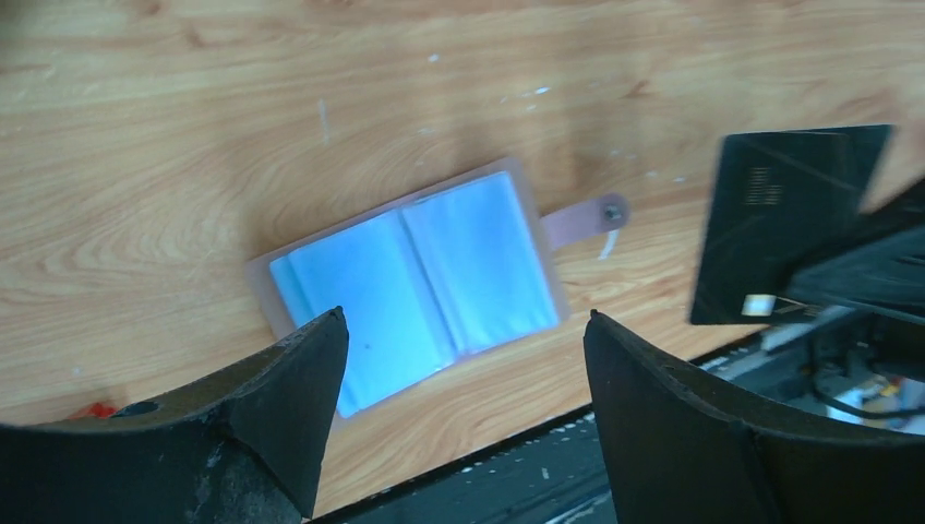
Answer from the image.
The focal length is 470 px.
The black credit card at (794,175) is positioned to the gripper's right.
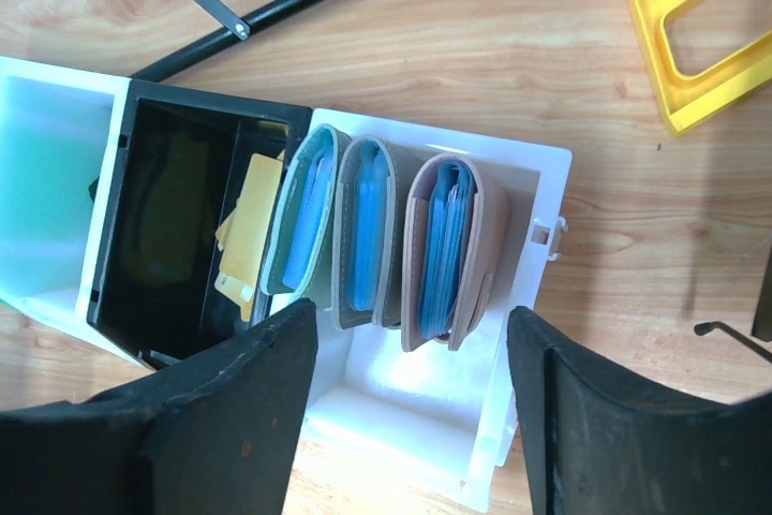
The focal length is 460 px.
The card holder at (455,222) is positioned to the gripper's right.
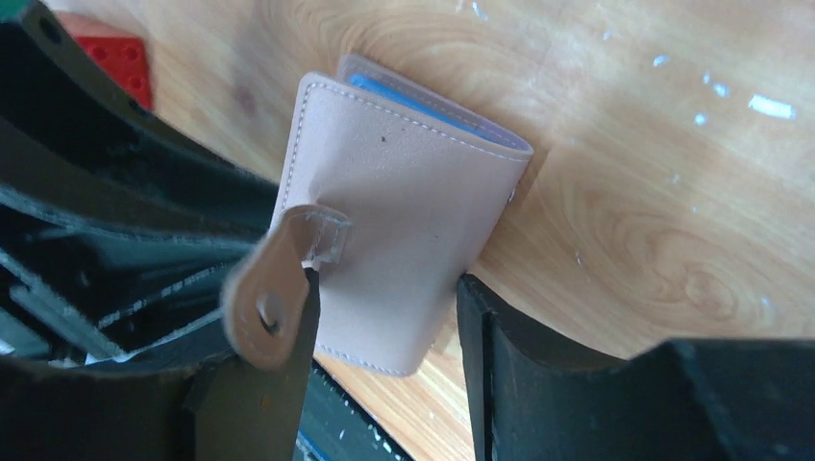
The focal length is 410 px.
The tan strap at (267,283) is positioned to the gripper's left.
